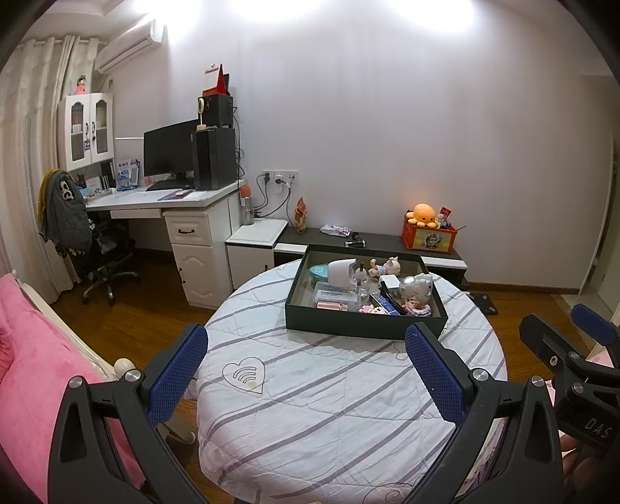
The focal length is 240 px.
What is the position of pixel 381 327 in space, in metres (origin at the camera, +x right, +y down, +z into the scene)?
(0.127, 0.119, 0.368)

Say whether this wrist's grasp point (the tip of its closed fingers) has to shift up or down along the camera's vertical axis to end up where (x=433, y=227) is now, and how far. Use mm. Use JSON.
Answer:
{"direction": "up", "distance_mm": 203}

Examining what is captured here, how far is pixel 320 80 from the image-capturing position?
1201 mm

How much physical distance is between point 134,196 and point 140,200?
250 millimetres

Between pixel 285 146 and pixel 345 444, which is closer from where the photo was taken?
pixel 345 444

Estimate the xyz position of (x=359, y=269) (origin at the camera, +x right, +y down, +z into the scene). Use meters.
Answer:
(0.111, 0.028, 0.469)

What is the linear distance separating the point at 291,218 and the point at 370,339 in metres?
1.35

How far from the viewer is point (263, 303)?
1.500 feet

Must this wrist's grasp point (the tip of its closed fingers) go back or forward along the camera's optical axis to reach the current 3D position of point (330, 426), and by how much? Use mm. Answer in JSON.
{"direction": "forward", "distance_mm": 110}

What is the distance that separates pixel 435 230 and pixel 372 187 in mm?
494

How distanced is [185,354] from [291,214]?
159.1cm

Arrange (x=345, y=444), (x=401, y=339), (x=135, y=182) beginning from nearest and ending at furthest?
(x=345, y=444)
(x=401, y=339)
(x=135, y=182)

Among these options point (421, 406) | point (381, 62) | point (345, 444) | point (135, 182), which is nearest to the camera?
point (345, 444)

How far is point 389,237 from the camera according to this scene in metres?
1.54

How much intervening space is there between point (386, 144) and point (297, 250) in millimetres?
871

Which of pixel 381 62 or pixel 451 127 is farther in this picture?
pixel 451 127

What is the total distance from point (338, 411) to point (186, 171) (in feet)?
5.42

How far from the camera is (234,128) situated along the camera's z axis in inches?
55.34

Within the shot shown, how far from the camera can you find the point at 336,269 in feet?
1.46

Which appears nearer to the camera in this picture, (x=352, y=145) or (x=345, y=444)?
(x=345, y=444)

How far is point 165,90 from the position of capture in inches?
51.92

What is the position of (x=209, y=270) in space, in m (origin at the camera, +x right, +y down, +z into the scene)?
(-0.552, 0.090, 1.313)

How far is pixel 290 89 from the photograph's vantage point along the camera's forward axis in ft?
4.11

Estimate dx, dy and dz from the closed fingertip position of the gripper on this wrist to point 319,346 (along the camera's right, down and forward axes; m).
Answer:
(0.025, 0.112, 0.237)

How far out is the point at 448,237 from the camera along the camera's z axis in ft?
4.27

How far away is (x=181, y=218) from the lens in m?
1.17

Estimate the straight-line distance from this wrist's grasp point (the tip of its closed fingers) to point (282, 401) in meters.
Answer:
0.22
